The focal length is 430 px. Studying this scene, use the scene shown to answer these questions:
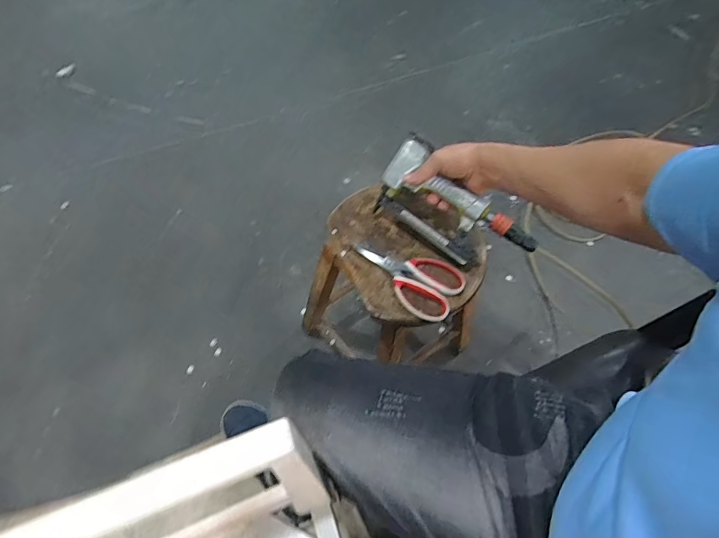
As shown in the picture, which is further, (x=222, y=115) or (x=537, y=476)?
(x=222, y=115)

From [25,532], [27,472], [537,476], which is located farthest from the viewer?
[27,472]

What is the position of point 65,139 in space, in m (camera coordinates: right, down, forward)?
(-0.999, -0.440, 1.402)

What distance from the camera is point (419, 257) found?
69.1cm

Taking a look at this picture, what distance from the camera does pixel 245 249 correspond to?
1182mm

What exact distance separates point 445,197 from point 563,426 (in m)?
0.362

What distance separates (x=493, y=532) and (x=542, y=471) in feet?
0.254

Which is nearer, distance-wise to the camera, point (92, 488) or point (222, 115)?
point (92, 488)

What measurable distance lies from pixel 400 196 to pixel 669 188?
0.382 m

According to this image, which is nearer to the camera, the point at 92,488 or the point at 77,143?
the point at 92,488

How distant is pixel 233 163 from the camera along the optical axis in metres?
1.424

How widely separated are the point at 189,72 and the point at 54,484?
1250 millimetres

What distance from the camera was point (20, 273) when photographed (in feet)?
3.734

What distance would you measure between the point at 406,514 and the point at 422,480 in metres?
0.042

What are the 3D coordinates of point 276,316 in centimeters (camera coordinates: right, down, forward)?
(-22.0, 12.5, 112.7)

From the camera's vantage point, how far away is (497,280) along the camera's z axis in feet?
3.755

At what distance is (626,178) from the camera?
17.10 inches

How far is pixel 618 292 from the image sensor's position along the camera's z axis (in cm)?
111.9

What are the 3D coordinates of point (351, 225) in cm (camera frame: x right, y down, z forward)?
(-1.4, -7.4, 72.3)

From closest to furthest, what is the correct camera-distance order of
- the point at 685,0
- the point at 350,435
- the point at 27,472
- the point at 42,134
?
the point at 350,435, the point at 27,472, the point at 42,134, the point at 685,0

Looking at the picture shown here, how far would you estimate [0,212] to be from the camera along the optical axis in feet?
3.982

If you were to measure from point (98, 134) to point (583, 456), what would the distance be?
5.392 feet

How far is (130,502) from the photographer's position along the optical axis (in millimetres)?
358
